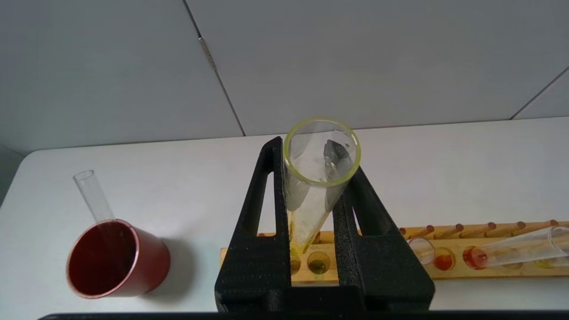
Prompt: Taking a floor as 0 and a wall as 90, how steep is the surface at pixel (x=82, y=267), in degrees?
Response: 83

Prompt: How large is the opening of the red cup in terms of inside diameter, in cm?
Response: 7.6

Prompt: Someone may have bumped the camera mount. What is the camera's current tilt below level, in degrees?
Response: 63

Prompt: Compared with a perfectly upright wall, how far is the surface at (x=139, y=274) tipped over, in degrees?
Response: 3

